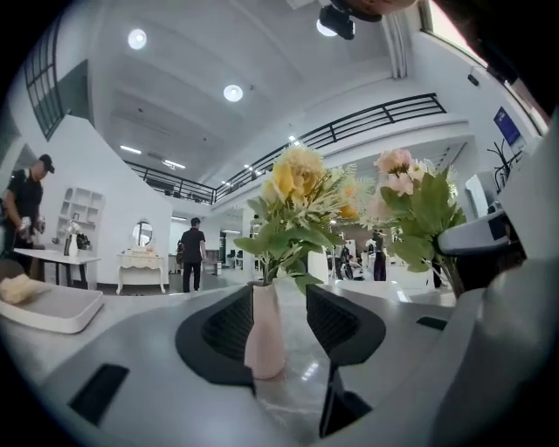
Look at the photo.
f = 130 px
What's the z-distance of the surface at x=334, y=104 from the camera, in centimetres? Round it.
271 centimetres.
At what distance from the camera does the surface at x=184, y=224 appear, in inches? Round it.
177 inches.
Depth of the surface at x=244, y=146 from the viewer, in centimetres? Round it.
513 centimetres.
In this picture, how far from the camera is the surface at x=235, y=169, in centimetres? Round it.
643 centimetres.
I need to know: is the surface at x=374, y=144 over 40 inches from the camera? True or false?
True.
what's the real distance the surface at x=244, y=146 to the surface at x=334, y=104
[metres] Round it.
3.86 metres.
